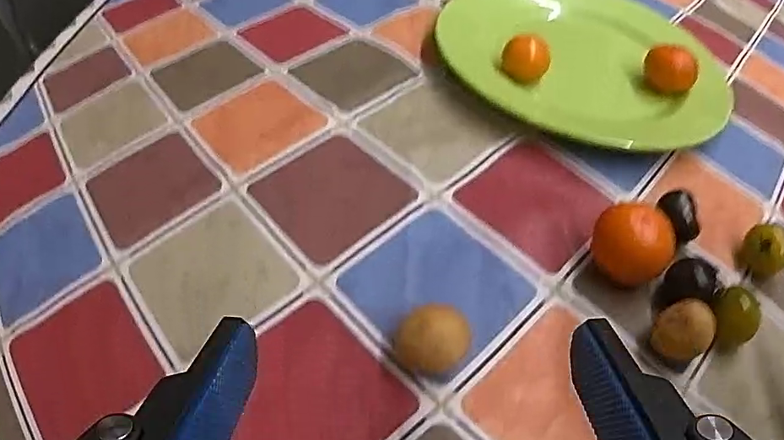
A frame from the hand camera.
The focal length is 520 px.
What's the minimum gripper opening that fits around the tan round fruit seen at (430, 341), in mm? 26 mm
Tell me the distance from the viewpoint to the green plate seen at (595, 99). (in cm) 32.6 cm
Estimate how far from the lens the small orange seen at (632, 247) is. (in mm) 212 mm
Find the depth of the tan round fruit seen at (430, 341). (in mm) 187 mm
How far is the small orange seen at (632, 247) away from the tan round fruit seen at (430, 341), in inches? 3.8 in
